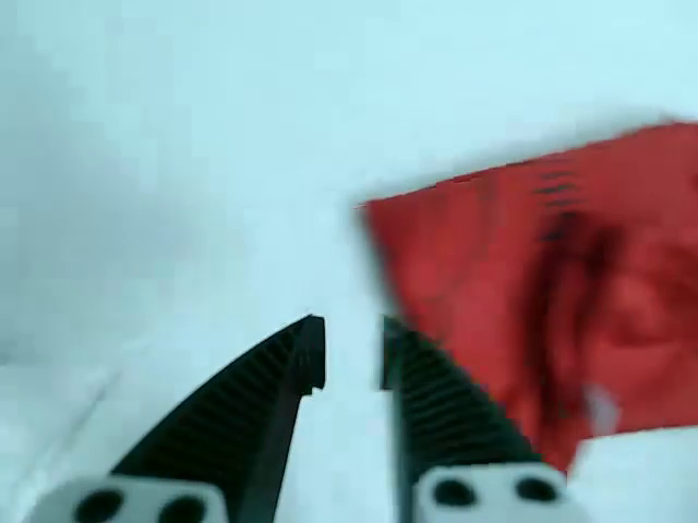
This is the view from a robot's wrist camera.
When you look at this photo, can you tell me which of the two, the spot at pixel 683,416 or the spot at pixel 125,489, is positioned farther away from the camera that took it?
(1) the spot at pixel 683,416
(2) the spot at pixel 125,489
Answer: 1
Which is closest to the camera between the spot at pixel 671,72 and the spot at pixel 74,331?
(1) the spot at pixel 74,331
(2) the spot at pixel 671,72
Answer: 2
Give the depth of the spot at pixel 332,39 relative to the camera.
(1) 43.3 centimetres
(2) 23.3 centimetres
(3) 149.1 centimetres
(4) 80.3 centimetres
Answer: 2
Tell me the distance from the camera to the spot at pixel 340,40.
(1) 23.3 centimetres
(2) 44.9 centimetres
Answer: 1
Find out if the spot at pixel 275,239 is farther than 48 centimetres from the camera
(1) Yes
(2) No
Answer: 2
